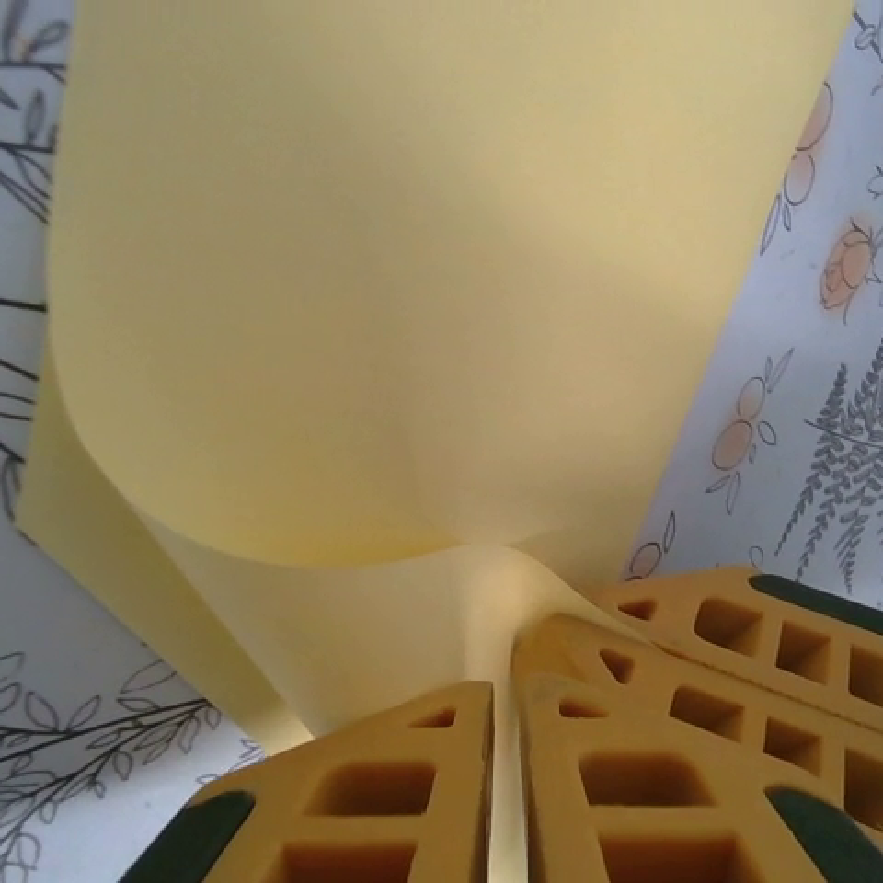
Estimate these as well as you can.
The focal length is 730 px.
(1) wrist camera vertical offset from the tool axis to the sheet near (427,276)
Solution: 0.053 meters up
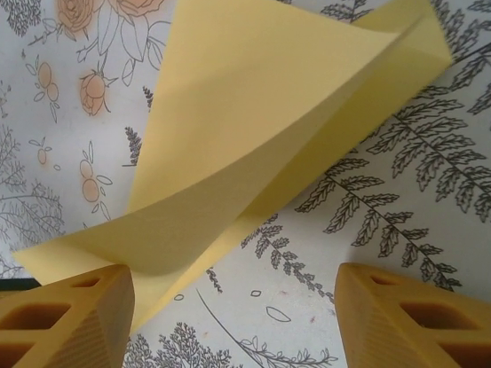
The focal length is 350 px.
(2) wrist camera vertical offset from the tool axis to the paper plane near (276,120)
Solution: 0.037 meters up
